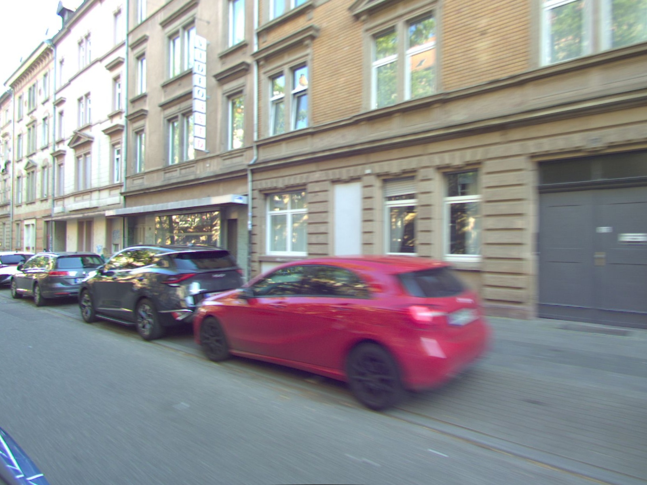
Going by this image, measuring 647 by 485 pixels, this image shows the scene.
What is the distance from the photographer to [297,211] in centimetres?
1243

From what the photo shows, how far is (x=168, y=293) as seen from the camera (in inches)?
259

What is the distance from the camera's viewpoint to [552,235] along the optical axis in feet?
25.9

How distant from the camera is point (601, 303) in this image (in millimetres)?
7372

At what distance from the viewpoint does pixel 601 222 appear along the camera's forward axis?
7381 millimetres

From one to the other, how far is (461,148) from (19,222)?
1419 inches

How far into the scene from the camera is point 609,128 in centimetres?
707

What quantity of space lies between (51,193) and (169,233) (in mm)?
14872

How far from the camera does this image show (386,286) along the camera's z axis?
13.0 ft

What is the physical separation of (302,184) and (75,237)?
1926 centimetres

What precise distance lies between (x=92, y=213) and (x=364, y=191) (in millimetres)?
18318

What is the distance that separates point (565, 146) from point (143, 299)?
26.5 ft

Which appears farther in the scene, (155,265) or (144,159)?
(144,159)

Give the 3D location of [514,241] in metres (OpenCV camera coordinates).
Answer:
(3.80, -0.03, 8.02)

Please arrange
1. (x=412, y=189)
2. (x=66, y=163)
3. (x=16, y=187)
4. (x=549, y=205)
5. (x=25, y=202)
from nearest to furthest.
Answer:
(x=549, y=205)
(x=412, y=189)
(x=66, y=163)
(x=25, y=202)
(x=16, y=187)

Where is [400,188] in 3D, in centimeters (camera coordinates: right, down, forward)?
(192, -130, 1007)

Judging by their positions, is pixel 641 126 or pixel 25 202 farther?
pixel 25 202

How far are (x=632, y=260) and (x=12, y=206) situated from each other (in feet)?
137

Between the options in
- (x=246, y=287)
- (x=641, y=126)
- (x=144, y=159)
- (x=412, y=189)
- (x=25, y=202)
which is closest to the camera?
(x=246, y=287)

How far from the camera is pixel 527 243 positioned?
787cm

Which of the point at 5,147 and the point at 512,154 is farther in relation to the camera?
the point at 5,147

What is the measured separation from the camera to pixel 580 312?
7562 millimetres

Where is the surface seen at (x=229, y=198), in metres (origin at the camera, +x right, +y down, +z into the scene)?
(-2.96, -1.37, 12.77)
